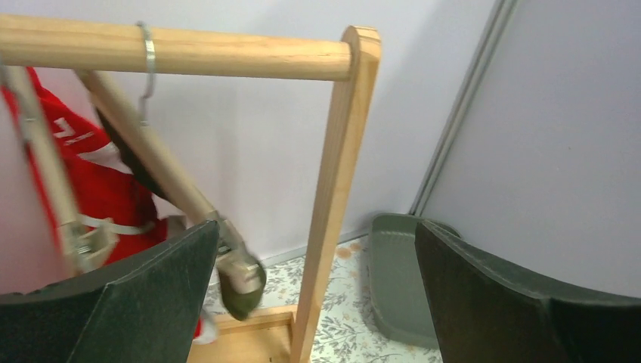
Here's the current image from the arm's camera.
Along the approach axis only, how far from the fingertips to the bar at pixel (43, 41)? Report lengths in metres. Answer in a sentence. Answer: Along the tool axis, the bar at pixel (43, 41) sits beyond the tool tip by 0.095 m.
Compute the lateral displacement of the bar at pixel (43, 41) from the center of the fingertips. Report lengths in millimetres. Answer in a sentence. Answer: Centering the tool tip on the bar at pixel (43, 41) calls for a sideways translation of 153 mm to the left.
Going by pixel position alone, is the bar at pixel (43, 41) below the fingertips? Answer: No.
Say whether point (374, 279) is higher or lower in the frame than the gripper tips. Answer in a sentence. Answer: In the frame, point (374, 279) appears lower than the gripper tips.
